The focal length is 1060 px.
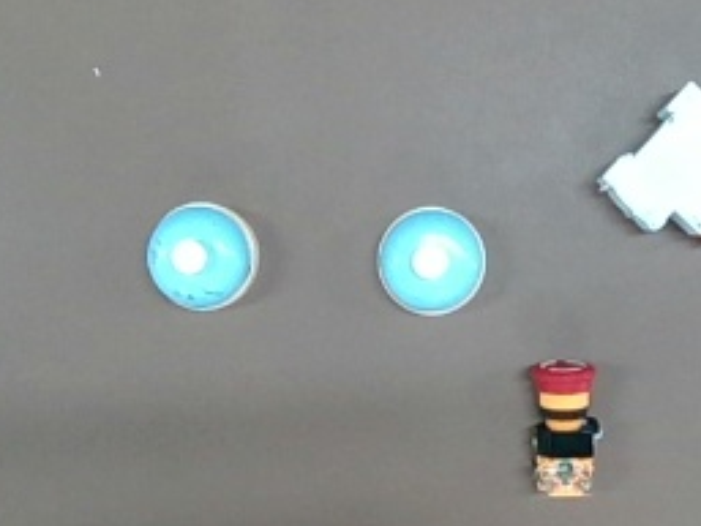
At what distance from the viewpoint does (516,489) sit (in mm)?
631

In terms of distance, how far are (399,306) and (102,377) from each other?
188 millimetres

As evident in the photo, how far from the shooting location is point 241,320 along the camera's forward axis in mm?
649

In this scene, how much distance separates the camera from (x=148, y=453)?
657 mm

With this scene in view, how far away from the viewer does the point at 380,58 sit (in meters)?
0.635

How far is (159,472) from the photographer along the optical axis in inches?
25.85

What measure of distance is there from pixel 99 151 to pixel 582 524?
1.212 ft

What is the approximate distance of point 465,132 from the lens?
0.630 metres

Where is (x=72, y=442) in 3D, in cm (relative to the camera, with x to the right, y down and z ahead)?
(-17.0, 11.2, 66.2)

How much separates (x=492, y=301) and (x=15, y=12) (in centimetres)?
33.3

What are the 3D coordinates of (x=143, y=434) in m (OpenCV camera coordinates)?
(-0.126, 0.106, 0.657)

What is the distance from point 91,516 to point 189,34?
0.987ft

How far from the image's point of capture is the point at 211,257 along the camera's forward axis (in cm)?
61.2

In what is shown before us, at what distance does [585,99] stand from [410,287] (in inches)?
6.03

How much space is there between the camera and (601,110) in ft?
2.035

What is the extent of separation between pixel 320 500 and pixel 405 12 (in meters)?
0.298

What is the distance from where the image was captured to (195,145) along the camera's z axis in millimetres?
650

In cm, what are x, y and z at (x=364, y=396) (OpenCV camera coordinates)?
(0.9, 8.2, 64.1)
